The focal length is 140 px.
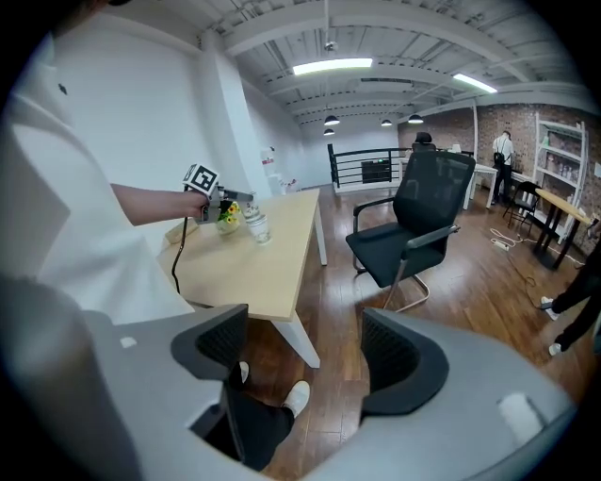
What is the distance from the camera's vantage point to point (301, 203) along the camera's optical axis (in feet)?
2.735

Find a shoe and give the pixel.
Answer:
(299,396)

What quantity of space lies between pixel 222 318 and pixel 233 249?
522mm

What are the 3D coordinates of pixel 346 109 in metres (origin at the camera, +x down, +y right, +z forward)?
(-5.002, 1.737, 4.145)

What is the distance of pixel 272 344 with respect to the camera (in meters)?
0.847

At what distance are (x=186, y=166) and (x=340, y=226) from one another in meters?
1.910

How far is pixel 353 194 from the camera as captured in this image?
3098 millimetres

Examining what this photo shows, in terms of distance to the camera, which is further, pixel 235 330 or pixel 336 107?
pixel 336 107

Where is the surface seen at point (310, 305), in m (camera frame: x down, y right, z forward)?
(0.508, 0.077, 1.061)

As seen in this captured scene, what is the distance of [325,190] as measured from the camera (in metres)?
4.010

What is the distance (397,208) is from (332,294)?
2.688 feet

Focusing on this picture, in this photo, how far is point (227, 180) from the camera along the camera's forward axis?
1.431 m

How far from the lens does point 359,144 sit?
4.816m

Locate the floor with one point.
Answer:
(442, 292)

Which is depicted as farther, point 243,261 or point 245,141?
point 245,141

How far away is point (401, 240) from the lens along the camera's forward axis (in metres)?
0.791

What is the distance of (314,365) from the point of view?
2.073 feet

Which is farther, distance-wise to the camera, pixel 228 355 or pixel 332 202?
pixel 332 202

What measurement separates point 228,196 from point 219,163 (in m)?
1.360
